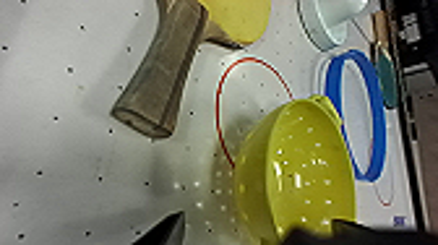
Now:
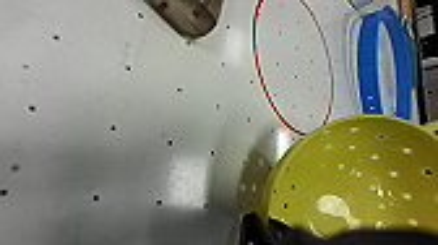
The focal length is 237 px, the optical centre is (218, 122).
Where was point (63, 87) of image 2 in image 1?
[46, 211]
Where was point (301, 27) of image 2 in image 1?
[265, 89]
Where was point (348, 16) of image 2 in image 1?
[316, 61]
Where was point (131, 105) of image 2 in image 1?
[103, 209]
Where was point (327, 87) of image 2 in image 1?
hidden
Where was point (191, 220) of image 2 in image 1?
out of view
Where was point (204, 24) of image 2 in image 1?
[162, 133]
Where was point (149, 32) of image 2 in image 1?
[118, 142]
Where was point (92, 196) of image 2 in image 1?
out of view
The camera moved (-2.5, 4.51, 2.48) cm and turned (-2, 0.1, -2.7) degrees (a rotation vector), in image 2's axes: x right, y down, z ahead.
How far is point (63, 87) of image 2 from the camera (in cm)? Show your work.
Same point in image 1: (46, 211)
Lens distortion: small
With the camera's turn undone = (46, 211) rotated by (2, -0.1, 2.7) degrees = (44, 194)
Parallax in y = 194 - 87 = 107 px
Pixels from centre = 194 - 122 = 72 px
Depth = (focal length * move down - pixels from centre * move ahead) / parallax = (237 * 4.51 - 72 * 2.48) / 107 = (1068.87 - 178.56) / 107 = 890.31 / 107 = 8.3 cm
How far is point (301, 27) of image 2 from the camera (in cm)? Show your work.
Same point in image 1: (265, 89)
Lens distortion: small
With the camera's turn undone = (265, 89) rotated by (2, -0.1, 2.7) degrees = (267, 83)
Parallax in y = 83 - 27 = 56 px
Pixels from centre = 83 - 122 = -39 px
Depth = (focal length * move down - pixels from centre * move ahead) / parallax = (237 * 4.51 - (-39) * 2.48) / 56 = (1068.87 - (-96.72)) / 56 = 1165.59 / 56 = 20.8 cm
